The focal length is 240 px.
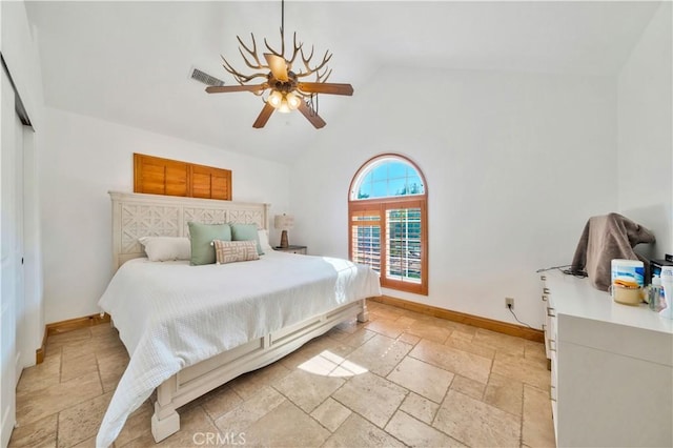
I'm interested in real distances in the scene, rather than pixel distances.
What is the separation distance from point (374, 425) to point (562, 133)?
116 inches

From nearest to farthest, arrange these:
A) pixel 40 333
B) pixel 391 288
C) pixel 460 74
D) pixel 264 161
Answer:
1. pixel 40 333
2. pixel 460 74
3. pixel 391 288
4. pixel 264 161

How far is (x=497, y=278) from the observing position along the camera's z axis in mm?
2658

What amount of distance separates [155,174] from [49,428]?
2.74 m

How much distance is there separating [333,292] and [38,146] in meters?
3.10

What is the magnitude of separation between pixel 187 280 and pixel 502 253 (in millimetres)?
3063

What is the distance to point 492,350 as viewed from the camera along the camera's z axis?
7.38 feet

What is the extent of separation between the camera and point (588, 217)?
7.20ft

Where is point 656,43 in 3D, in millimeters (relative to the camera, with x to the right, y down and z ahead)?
(1924, -1084, 1450)

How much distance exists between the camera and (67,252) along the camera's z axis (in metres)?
2.68

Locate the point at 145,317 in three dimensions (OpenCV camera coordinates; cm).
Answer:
(-108, 53, 136)

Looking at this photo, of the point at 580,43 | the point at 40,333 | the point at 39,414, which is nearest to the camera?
the point at 39,414

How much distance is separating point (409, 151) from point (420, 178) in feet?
1.28

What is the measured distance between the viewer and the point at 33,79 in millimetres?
1976

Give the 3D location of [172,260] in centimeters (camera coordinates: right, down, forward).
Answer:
(-193, 43, 284)

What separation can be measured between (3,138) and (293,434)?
222 centimetres

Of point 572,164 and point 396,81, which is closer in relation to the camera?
point 572,164

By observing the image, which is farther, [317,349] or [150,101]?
[150,101]

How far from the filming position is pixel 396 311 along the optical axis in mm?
3238

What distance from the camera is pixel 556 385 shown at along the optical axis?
1163 mm

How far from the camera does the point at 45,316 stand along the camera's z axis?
254 centimetres

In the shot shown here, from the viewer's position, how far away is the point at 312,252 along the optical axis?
4.55m

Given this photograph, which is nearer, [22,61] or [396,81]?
[22,61]
